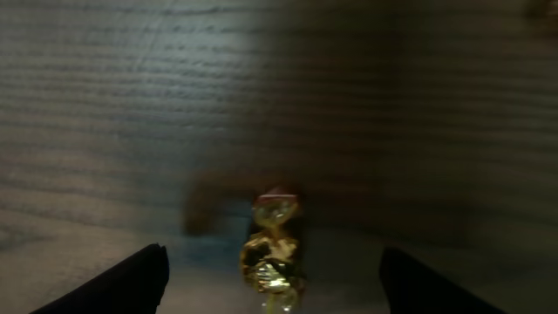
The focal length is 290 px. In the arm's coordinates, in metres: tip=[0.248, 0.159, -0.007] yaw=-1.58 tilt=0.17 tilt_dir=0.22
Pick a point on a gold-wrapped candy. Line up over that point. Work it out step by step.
Gold-wrapped candy: at (275, 253)
Where the gripper would land: (278, 247)
Error right in the picture ≈ 0.000 m
Error up in the picture ≈ 0.001 m
Picture right, in the arm's axes = (cos(yaw), sin(yaw)) = (cos(-1.58), sin(-1.58)) = (-0.009, -1.000)
Picture up, in the arm's axes = (-sin(yaw), cos(yaw)) = (1.000, -0.009)
Move = error right * picture right + error up * picture up = 0.000 * (-0.009, -1.000) + 0.001 * (1.000, -0.009) = (0.001, 0.000) m
Target = tip + move = (0.248, 0.159) + (0.001, 0.000) = (0.249, 0.159) m
Length of the move = sqrt(0.001^2 + 0.000^2) = 0.001 m
Lined up before moving (within 0.02 m)? 0.001 < 0.02, so yes
